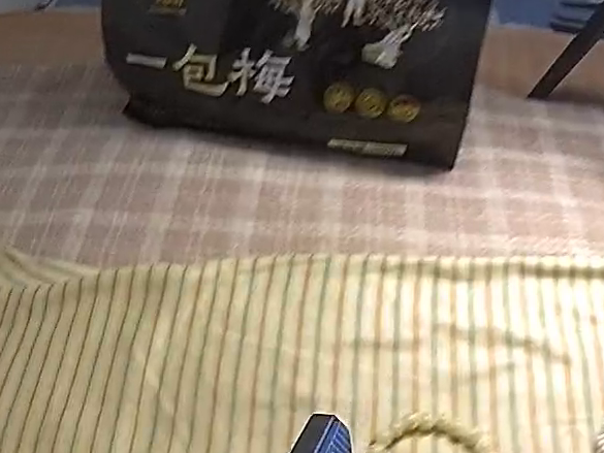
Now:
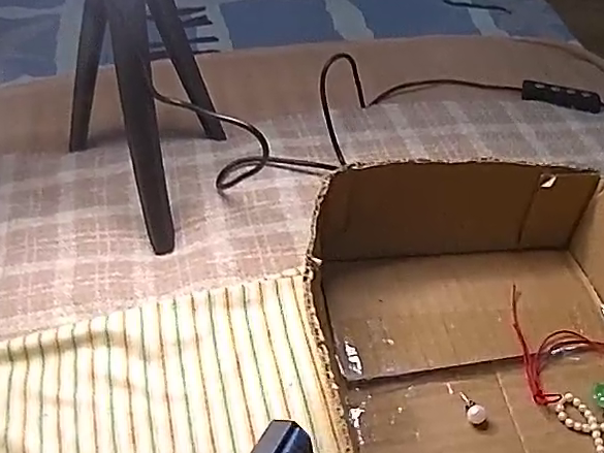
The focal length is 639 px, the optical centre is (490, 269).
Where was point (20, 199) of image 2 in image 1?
[496, 130]
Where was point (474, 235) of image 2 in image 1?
out of view
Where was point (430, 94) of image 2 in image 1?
out of view
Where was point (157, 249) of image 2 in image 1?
out of view
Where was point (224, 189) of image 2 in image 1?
out of view
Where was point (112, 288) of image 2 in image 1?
out of view
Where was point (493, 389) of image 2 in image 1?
out of view
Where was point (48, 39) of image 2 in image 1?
out of view
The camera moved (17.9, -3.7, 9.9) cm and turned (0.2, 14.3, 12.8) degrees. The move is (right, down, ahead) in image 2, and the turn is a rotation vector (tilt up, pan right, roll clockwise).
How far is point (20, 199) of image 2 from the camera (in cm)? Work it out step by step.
Match in image 1: (496, 130)
Lens distortion: too large to triangulate
Depth: about 32.7 cm
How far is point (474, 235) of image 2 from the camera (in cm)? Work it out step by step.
Match in image 1: out of view, so can't triangulate
Depth: about 36.8 cm
